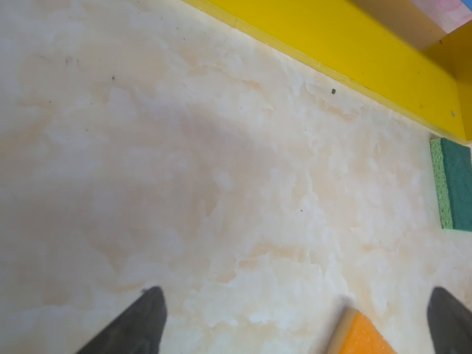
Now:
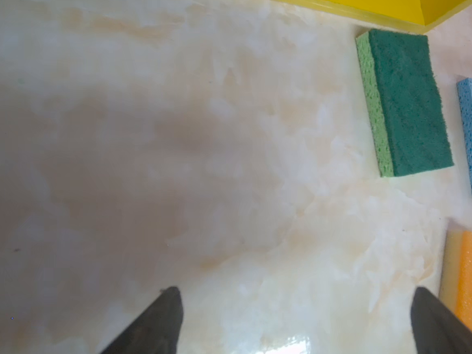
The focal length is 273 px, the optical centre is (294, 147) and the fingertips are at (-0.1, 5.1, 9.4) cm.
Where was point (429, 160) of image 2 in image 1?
out of view
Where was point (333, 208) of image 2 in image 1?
[419, 239]
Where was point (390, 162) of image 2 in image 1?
[450, 219]
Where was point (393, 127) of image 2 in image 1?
[454, 198]
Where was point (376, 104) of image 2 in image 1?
[443, 182]
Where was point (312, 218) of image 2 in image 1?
[409, 241]
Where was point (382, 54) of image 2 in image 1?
[448, 153]
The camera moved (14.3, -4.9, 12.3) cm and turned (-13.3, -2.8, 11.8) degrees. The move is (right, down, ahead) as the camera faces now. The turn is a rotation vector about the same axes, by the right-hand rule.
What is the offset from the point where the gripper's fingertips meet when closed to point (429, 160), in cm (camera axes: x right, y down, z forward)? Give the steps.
Same point in image 1: out of view, so can't triangulate
Depth ≈ 23.1 cm
Right of the camera = (x - centre x) * depth / focal length = (429 - 294) * 23.1 / 273 = 11.4 cm
Down from the camera = (y - centre y) * depth / focal length = (160 - 147) * 23.1 / 273 = 1.1 cm
Offset = (right, down, depth) - fingertips = (11.4, 1.1, 23.1) - (-0.1, 5.1, 9.4) = (11.5, -4.0, 13.7) cm
Between the fingers? no
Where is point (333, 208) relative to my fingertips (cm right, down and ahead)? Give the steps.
Same point in image 1: (419, 239)
Lens distortion: small
Without the rotation = (419, 239) rotated by (13.3, 2.8, -11.8) degrees = (440, 146)
Shift in x = 440 - 333 = 107 px
Pixels from centre = 440 - 294 = 146 px
Depth = (focal length * move right - pixels from centre * move ahead) / shift = (273 * 14.3 - 146 * 12.3) / 107 = (3903.9 - 1795.8) / 107 = 2108.1 / 107 = 19.7 cm
Right of the camera ≈ 2.8 cm
Down from the camera ≈ 4.2 cm
Offset = (right, down, depth) - fingertips = (2.8, 4.2, 19.7) - (-0.1, 5.1, 9.4) = (2.9, -0.9, 10.3) cm
Between the fingers? no
